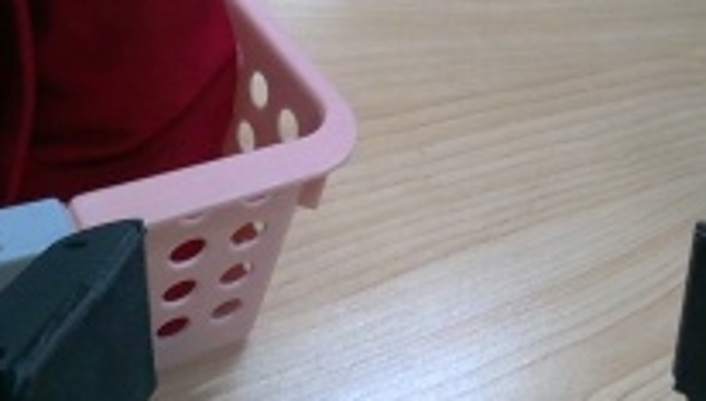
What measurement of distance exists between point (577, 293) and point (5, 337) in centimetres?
22.9

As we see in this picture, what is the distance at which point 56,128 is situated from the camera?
155 mm

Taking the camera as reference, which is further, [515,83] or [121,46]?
[515,83]

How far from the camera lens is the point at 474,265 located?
0.863 feet

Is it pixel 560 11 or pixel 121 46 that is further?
pixel 560 11

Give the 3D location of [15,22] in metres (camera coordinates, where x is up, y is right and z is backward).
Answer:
(0.031, -0.059, -0.131)

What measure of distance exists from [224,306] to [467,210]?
0.120 meters

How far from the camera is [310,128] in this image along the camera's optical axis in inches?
6.72

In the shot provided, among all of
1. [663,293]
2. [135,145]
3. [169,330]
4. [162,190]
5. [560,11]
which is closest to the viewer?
[162,190]

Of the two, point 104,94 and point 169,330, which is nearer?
point 104,94

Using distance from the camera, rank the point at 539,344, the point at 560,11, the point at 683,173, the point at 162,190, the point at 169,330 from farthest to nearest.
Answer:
the point at 560,11 > the point at 683,173 > the point at 539,344 > the point at 169,330 > the point at 162,190

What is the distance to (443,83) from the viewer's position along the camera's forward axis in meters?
0.345

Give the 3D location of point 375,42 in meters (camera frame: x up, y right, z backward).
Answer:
(0.075, 0.011, -0.357)

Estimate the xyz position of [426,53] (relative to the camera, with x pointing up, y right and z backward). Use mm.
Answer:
(71, 36, -362)

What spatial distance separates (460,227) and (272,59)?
120mm

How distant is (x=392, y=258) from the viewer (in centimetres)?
25.6

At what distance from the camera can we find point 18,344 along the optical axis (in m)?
0.067

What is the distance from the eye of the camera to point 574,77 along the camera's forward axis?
0.382m

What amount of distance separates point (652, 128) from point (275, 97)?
0.249 meters

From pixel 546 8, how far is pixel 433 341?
0.885 feet

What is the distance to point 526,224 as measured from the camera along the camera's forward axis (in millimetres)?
287

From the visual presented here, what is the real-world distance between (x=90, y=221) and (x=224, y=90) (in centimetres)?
6.4

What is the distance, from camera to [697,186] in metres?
0.338
